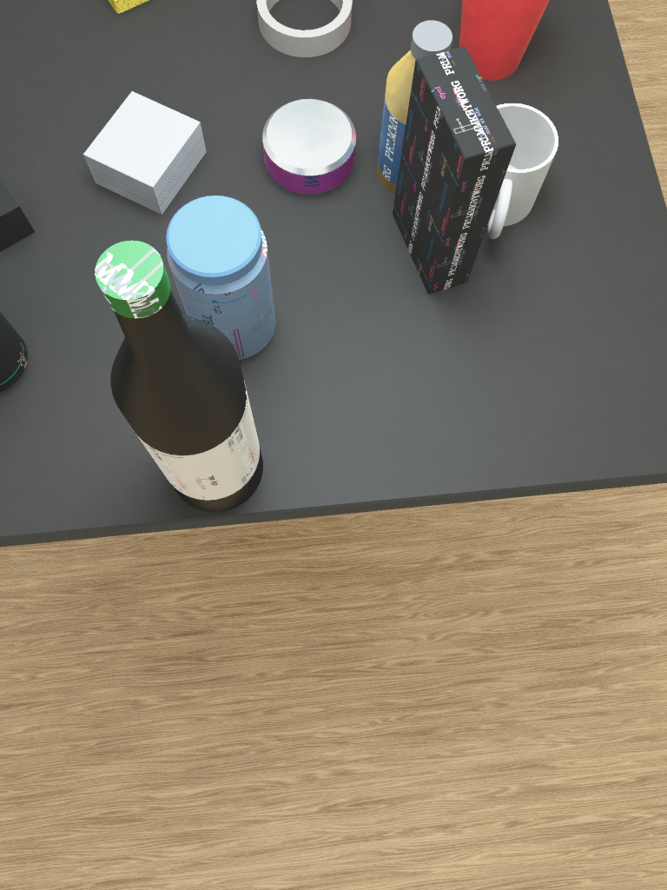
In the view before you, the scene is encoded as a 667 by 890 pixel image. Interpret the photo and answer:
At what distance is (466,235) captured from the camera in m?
0.599

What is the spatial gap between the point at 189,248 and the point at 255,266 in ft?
0.157

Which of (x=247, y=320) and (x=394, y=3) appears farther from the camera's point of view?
(x=394, y=3)

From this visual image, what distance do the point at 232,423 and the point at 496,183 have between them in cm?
26.4

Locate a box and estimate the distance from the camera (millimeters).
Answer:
[146,152], 668 millimeters

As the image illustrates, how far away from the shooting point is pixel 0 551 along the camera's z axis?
1.442 meters

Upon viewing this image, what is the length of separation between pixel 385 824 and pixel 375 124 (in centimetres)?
111.9

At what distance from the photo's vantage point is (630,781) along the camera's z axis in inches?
52.48

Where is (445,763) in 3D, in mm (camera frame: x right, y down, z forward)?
(197, 561, 1337)

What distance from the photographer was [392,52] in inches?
29.95

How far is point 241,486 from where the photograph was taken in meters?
0.571

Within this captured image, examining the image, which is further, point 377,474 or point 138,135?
point 138,135

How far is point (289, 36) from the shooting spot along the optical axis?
0.736m

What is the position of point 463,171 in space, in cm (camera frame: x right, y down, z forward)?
(8.8, -18.6, 51.7)

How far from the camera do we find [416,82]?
542 millimetres

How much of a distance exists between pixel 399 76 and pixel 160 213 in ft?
0.803

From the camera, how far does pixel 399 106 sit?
60.7 centimetres

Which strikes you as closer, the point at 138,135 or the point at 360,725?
the point at 138,135
